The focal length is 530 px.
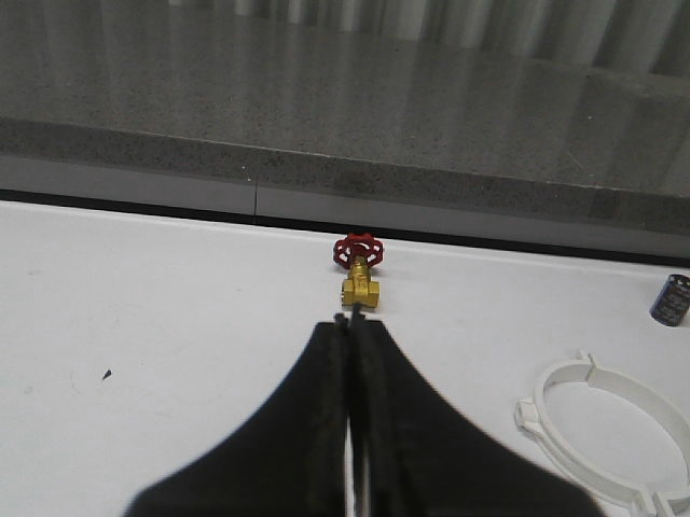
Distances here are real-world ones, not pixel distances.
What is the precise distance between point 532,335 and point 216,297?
0.301m

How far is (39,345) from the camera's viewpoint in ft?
1.366

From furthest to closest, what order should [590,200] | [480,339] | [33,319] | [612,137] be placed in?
[612,137] > [590,200] > [480,339] > [33,319]

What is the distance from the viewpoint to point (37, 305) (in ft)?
1.484

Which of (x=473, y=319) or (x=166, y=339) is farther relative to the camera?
(x=473, y=319)

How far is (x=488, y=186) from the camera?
580 millimetres

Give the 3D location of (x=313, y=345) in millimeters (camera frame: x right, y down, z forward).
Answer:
(-7, 24, 113)

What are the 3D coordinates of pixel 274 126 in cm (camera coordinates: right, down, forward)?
(-8.1, -12.3, 60.2)

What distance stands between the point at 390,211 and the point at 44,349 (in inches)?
14.32

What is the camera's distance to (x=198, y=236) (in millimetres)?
572

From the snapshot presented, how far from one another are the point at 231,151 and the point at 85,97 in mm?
187

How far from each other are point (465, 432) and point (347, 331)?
5.1 cm

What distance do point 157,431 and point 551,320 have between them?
376 mm

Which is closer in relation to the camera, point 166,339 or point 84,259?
point 166,339

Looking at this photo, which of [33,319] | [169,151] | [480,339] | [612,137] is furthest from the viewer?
[612,137]

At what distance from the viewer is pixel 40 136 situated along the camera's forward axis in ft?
1.781

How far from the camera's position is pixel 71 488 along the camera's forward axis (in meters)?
0.324

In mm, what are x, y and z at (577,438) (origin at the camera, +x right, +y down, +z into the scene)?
(179, 158, 411)

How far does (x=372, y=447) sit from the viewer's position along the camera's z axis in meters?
0.079

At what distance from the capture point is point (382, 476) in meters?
0.070

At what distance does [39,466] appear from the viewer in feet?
1.093

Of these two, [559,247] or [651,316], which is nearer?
[651,316]

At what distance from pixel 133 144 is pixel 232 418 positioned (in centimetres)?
31.2
